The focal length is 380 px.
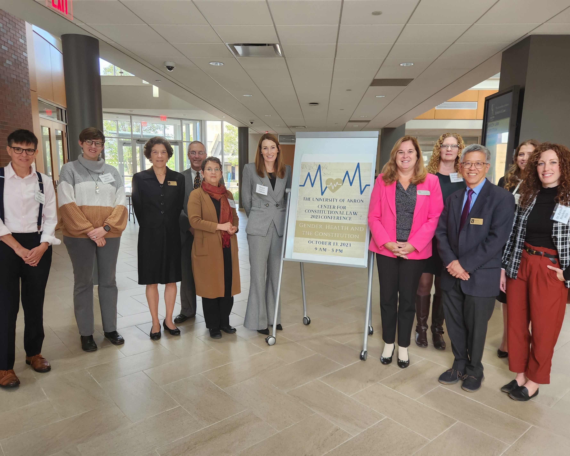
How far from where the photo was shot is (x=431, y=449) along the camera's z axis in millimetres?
1992

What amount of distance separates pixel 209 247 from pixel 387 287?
1471 millimetres

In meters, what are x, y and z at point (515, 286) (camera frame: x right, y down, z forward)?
(1.51, 0.38, 2.48)

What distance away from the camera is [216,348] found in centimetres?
313

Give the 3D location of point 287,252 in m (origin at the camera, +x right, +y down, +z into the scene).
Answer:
(0.02, 0.20, 3.23)

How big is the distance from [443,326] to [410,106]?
6.45 m

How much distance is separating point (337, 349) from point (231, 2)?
3363 mm

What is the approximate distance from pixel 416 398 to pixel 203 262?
6.18 ft

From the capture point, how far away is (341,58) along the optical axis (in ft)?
17.6

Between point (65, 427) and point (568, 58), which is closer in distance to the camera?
point (65, 427)

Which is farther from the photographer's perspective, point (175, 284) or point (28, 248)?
point (175, 284)

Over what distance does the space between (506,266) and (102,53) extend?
222 inches

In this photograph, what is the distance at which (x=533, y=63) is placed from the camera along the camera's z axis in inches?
169

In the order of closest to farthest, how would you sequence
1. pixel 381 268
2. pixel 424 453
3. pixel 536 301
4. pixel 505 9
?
pixel 424 453 < pixel 536 301 < pixel 381 268 < pixel 505 9

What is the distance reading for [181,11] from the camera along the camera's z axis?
3.91 metres

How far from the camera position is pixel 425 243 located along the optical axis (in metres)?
2.67

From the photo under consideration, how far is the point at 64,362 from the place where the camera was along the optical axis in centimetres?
288

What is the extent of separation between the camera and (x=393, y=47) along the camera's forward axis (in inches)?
190

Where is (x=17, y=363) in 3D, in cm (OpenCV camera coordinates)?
(-202, 102, 286)

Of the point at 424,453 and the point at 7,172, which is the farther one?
the point at 7,172

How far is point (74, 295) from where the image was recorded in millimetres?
3006

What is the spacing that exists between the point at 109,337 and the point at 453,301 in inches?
108

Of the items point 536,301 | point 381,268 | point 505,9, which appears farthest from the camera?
point 505,9
